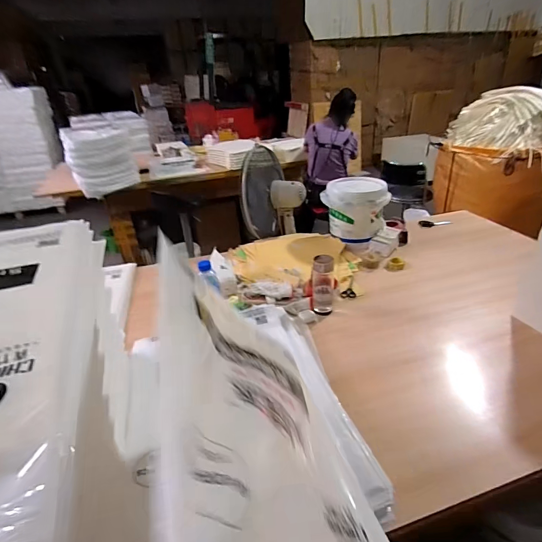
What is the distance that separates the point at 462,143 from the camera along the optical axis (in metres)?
2.29

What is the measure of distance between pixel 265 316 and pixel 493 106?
2.19 m

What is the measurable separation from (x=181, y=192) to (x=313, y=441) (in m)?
2.29

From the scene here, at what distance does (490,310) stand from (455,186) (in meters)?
1.39

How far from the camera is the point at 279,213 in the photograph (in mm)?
1639

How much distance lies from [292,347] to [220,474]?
2.056 feet

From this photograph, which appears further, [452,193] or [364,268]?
[452,193]

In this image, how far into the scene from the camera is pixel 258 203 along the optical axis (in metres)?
1.64

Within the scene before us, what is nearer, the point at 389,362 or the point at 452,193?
the point at 389,362

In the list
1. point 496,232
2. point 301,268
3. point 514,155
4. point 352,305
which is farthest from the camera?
point 514,155

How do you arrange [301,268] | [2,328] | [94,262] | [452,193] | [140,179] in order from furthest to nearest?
[140,179], [452,193], [301,268], [94,262], [2,328]

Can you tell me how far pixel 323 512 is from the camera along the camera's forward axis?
420 millimetres

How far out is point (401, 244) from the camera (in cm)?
153.6

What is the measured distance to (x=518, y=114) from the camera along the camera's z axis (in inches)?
83.55

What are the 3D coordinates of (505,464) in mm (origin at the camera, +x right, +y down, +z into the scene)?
(521, 429, 762)

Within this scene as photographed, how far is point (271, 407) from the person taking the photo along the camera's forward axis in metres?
0.45

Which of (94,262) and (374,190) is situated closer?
(94,262)

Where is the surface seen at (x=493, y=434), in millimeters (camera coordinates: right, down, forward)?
(511, 374, 792)

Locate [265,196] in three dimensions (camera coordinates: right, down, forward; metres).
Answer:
(-0.019, -0.336, 1.619)

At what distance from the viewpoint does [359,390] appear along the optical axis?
1007 millimetres

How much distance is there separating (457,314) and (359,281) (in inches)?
13.64

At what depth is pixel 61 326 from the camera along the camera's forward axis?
41.0 cm

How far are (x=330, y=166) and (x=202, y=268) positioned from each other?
5.786 ft
